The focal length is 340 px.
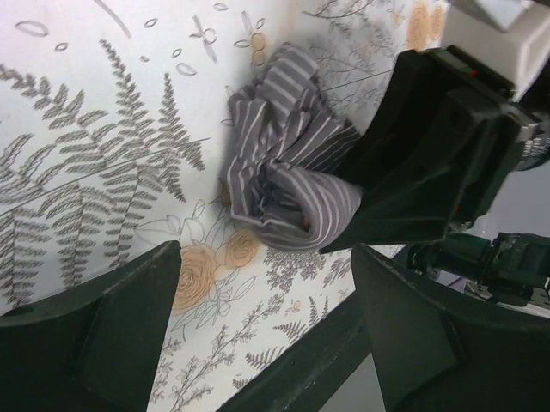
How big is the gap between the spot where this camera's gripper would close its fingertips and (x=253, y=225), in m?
0.05

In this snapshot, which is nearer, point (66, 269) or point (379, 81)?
point (66, 269)

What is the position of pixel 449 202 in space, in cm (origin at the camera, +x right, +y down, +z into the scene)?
(10.2, -0.3, 19.0)

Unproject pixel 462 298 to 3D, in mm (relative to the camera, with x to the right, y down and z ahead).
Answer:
(50, 23, 87)

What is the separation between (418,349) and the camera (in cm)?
8.4

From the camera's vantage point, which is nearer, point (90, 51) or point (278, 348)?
point (90, 51)

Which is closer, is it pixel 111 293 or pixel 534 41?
pixel 111 293

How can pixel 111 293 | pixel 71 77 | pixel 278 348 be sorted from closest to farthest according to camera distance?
pixel 111 293 < pixel 71 77 < pixel 278 348

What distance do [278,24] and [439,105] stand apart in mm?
99

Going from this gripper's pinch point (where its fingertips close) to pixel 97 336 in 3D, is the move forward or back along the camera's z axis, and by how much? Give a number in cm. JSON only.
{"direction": "back", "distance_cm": 7.1}

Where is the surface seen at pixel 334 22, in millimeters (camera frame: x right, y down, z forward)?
(43, -122, 219)

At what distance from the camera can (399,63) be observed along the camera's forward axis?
7.28 inches

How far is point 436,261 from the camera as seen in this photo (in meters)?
0.48

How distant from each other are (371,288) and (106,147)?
11.9 cm

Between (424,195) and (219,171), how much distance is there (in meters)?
0.12

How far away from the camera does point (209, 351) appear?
0.703 ft

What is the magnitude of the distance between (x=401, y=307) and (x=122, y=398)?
82 mm

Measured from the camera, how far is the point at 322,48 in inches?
8.54

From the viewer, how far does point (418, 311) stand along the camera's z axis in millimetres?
84

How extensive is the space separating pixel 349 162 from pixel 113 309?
0.17 metres

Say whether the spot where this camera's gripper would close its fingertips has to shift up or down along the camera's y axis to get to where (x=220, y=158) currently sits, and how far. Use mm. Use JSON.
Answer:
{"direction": "up", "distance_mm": 45}

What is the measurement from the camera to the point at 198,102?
0.16 meters

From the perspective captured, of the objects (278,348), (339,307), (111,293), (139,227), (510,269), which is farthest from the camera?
(510,269)

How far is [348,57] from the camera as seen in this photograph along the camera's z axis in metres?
0.24

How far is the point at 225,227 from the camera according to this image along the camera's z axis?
0.20 meters

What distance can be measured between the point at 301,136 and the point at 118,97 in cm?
10.3

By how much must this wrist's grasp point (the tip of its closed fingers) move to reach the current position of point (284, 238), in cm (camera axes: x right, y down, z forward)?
(1.1, -0.2, 3.9)
